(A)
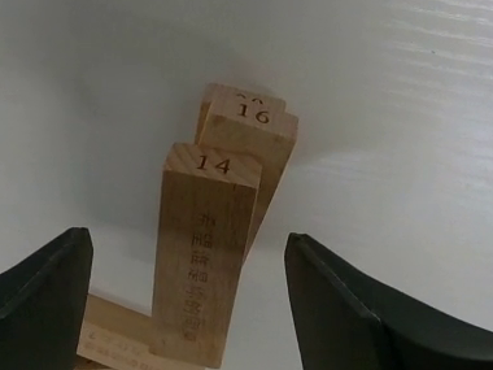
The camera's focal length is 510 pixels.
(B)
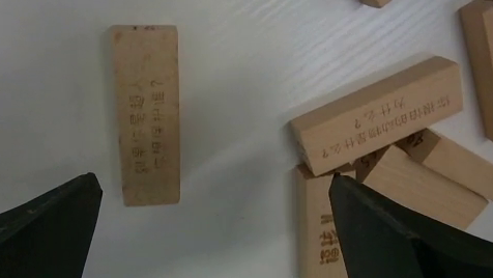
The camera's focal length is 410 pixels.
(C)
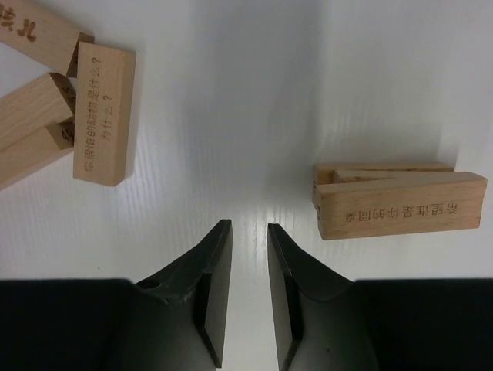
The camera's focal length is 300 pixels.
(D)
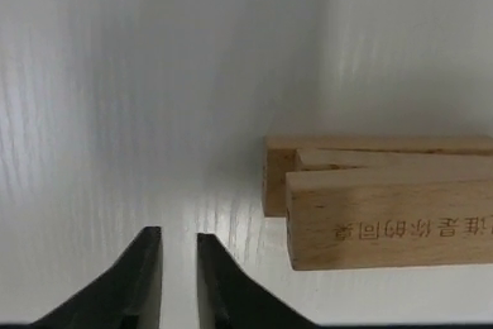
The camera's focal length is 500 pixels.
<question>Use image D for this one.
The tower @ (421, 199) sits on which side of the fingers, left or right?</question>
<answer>Right</answer>
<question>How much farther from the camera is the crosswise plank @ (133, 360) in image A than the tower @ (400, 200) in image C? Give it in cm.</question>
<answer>7.9 cm</answer>
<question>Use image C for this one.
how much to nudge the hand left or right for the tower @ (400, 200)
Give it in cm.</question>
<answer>7.2 cm right</answer>
